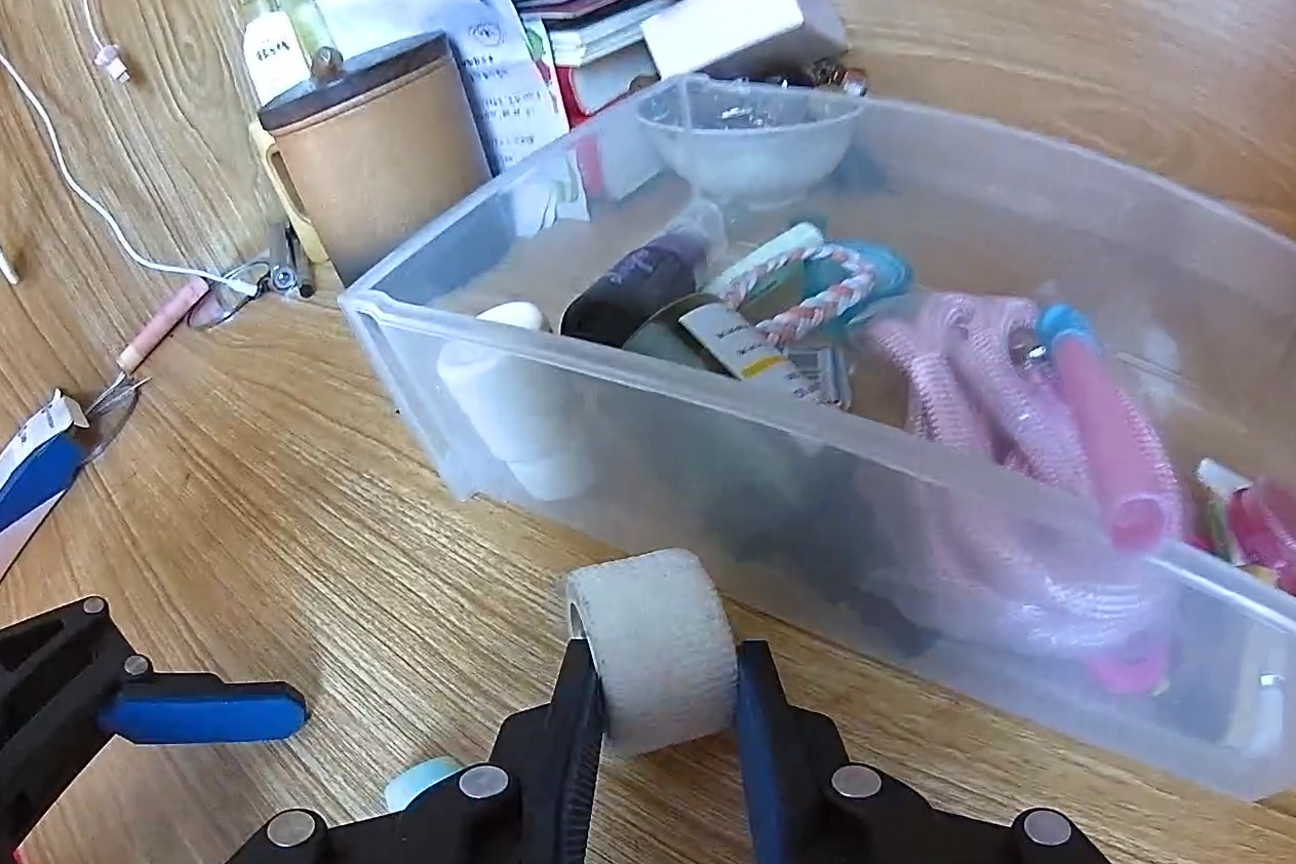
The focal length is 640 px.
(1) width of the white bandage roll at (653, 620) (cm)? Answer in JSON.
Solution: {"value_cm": 2.6}
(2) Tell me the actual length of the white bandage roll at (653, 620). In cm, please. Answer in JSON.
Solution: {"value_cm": 3.7}
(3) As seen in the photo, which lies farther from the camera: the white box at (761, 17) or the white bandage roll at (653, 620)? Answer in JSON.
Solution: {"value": "white box"}
